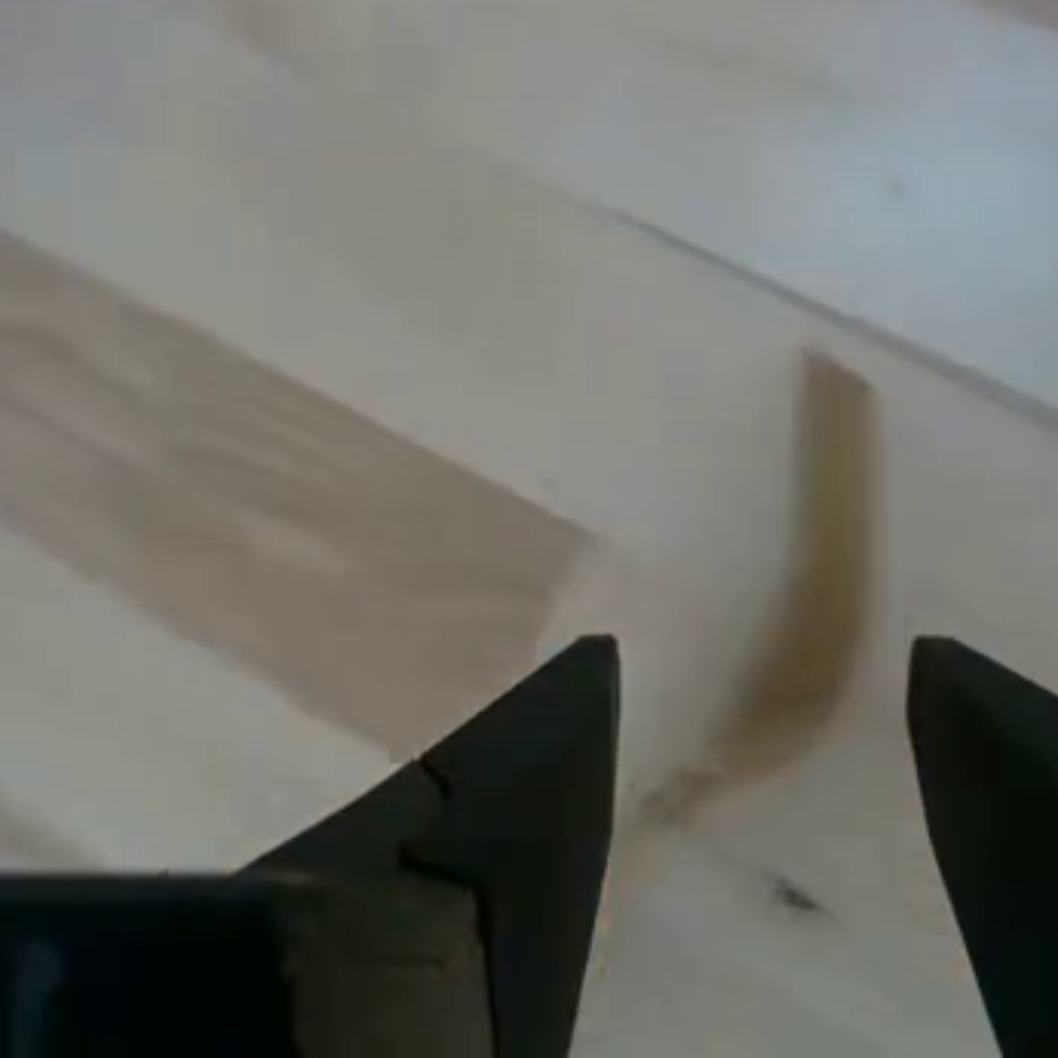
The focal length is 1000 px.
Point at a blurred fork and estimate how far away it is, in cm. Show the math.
Location: (814, 568)
Edge pixels: (728, 790), (873, 396)
Apparent span = √((873 - 728)² + (790 - 396)²) = 420 px
True span ≈ 6.0 cm
Distance = focal length · true span / apparent span = 1000 · 6.0 / 420 = 14.3 cm
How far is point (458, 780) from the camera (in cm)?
7.3
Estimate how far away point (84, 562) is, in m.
0.170
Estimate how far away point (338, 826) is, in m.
0.066
